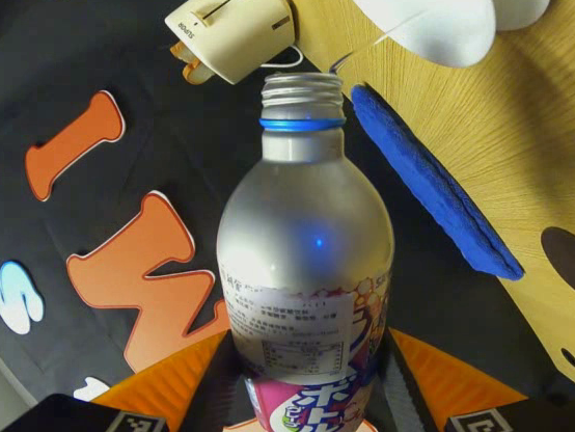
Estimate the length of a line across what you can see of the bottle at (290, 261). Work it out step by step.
Actual size ≈ 5.6 cm
Opposite edges: (218, 261), (392, 261)
Size in the image = 392 - 218 = 174 px
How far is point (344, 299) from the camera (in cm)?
9.5
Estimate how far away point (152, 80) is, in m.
0.548
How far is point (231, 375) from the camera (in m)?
0.120
